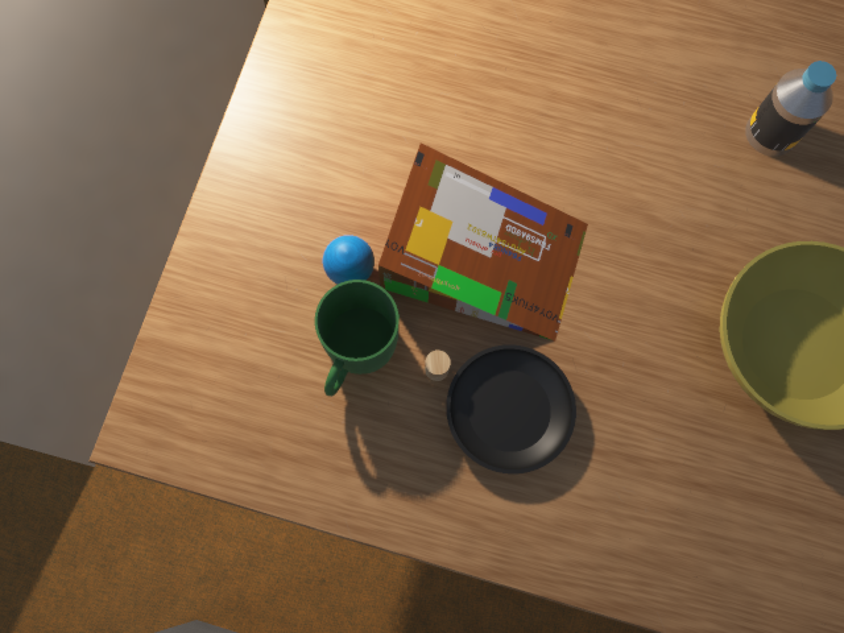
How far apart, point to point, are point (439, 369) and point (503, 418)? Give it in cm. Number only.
8.8

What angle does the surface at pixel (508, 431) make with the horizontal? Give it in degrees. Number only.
0

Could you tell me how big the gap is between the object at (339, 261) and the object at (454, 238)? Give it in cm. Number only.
1.1

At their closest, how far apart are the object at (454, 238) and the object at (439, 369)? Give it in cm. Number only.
5.6

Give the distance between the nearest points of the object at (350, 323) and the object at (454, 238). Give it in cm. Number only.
2.0

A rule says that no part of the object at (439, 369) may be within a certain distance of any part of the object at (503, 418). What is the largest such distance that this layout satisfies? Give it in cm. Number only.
0.8

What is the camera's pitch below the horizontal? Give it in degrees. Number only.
75

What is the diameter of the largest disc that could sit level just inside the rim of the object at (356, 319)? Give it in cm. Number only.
8.0

